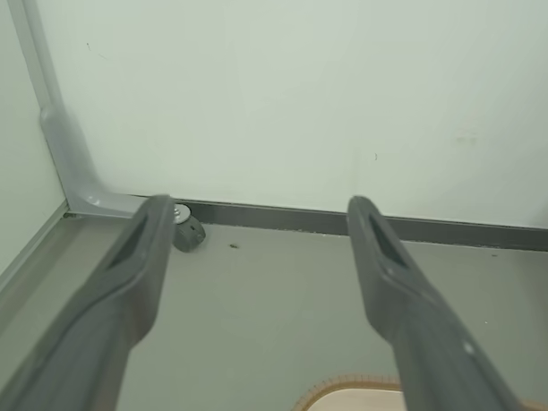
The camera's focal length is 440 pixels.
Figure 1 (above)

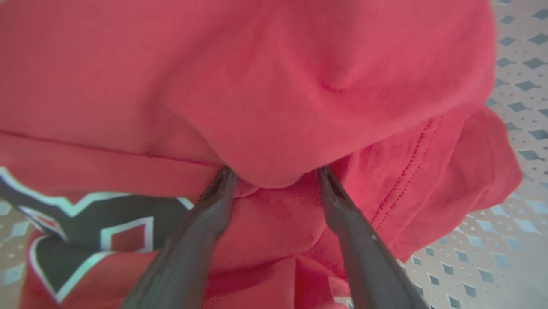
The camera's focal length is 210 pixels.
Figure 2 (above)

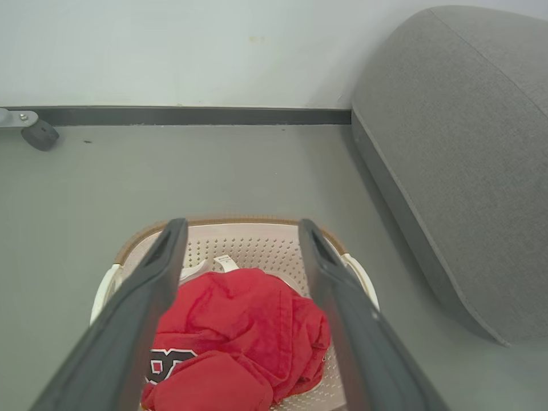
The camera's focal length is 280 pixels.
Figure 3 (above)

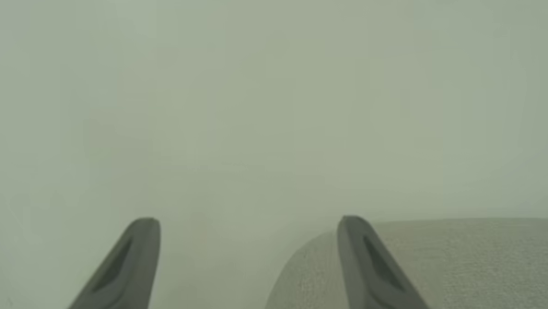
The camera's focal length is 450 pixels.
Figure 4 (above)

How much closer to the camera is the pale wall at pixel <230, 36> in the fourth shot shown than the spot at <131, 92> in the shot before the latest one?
11.2 centimeters
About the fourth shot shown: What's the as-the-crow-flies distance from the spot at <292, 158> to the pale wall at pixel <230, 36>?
14.1 centimeters
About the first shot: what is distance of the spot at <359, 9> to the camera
56.8 centimeters
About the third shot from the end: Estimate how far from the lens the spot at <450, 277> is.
12.5 centimeters
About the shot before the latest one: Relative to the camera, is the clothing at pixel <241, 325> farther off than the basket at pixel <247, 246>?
no
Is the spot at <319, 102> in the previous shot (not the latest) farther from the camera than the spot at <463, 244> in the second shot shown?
yes
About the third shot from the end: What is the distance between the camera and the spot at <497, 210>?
12.0 centimeters
